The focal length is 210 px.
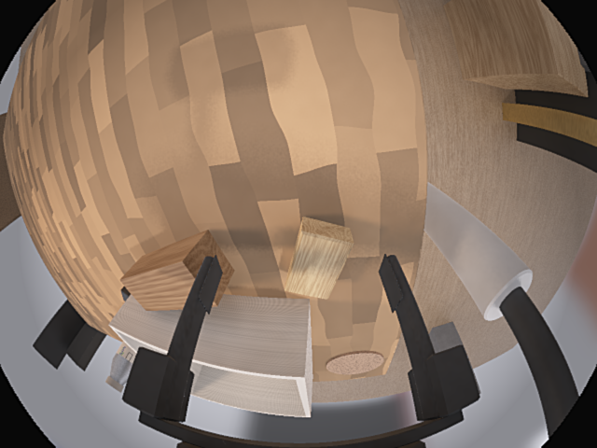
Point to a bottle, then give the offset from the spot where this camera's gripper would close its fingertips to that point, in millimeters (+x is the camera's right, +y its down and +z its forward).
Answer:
[121,366], offset (-263, 186, 46)

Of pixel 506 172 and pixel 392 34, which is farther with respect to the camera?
pixel 506 172

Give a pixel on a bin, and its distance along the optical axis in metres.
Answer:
(240,348), 0.134 metres

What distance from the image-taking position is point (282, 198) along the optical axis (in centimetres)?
13.4

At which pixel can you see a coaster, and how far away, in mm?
(354, 362), 236 mm

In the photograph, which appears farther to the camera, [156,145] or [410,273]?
[410,273]

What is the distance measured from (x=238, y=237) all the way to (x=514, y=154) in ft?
5.480

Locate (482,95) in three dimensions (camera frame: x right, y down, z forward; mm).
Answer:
(1038, -722, 653)

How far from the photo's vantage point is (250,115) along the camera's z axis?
0.359ft

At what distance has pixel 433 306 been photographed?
56.03 inches

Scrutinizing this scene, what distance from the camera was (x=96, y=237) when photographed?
176mm

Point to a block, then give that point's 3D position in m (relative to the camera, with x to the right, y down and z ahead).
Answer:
(318, 258), at (0.013, 0.021, 0.128)

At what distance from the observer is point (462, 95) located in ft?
2.262

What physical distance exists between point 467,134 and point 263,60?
1.248 m

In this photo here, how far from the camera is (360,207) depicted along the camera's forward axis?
133mm

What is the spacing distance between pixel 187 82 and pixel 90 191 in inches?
7.01

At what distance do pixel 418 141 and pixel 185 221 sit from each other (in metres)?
0.180

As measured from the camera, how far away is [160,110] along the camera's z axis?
10.7 cm

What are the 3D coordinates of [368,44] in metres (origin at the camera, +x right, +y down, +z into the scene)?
(0.041, -0.104, 0.082)

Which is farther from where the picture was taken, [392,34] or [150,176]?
[150,176]

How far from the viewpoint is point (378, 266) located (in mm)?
155
